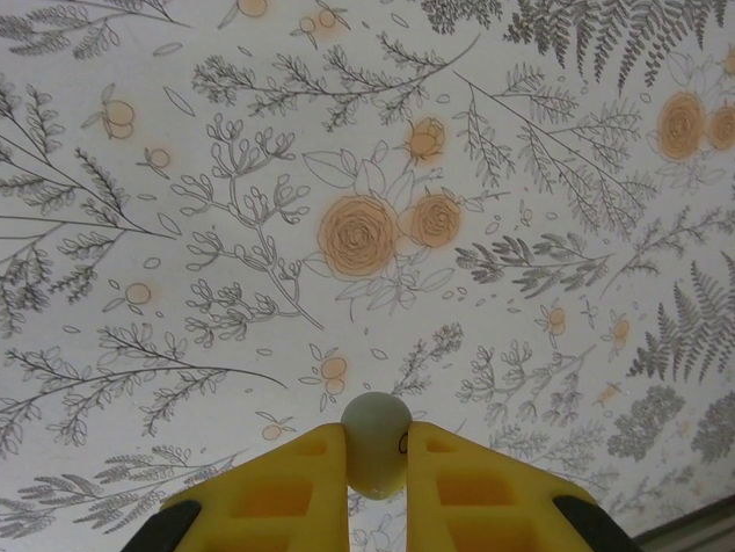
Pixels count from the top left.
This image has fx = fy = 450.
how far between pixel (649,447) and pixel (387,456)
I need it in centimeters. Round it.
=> 33 centimeters.
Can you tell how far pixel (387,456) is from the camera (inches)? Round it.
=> 3 inches.
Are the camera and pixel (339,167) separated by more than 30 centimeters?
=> No.
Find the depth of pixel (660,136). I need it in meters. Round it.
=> 0.27 meters.
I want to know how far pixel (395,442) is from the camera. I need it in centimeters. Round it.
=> 9 centimeters.
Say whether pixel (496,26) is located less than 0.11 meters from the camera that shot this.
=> No.
